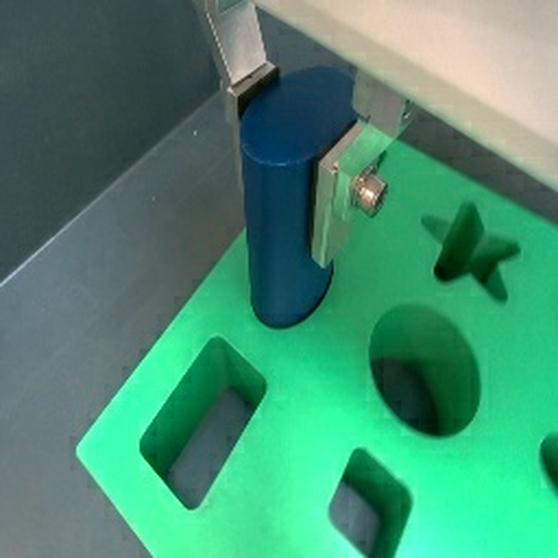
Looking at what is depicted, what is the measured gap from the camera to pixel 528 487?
0.139m

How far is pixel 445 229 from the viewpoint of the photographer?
20.7cm

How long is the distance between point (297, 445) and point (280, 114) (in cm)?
10.2

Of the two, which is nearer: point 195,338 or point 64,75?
point 195,338

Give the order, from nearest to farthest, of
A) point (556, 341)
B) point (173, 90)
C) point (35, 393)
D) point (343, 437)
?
1. point (343, 437)
2. point (556, 341)
3. point (35, 393)
4. point (173, 90)

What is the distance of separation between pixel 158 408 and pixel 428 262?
152 mm

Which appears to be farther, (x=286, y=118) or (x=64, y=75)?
(x=64, y=75)

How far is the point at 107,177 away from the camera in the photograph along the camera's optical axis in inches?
11.31

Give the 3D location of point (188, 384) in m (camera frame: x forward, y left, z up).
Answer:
(0.167, 0.041, -0.039)

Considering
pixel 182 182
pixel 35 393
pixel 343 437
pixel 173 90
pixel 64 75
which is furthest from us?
pixel 173 90

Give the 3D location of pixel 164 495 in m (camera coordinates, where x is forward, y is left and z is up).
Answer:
(0.137, 0.044, -0.066)

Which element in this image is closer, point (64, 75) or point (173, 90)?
point (64, 75)

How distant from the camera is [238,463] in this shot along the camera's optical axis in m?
0.143

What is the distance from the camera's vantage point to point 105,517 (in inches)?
7.00

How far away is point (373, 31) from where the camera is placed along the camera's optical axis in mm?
75

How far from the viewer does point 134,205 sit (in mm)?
278

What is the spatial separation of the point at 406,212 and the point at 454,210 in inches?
1.19

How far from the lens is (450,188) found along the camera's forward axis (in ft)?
0.708

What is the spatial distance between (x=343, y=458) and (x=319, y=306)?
2.27 inches

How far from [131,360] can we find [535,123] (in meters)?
0.217

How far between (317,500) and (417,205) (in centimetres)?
14.3

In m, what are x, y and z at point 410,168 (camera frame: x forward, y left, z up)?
(0.224, -0.091, 0.055)

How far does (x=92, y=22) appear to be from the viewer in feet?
0.807
